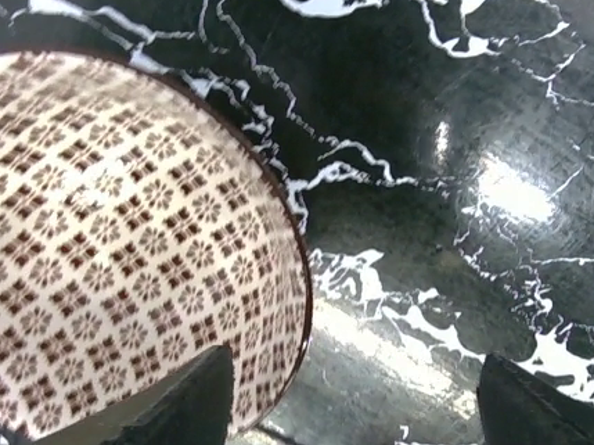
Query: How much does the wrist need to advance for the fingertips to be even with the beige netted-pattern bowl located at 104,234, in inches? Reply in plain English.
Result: The axial distance from the jaws to the beige netted-pattern bowl located at 104,234 is 2.2 in.
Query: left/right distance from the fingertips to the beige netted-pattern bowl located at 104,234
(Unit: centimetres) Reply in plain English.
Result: The lateral shift required before the jaws line up with the beige netted-pattern bowl located at 104,234 is 8.5 cm to the left.
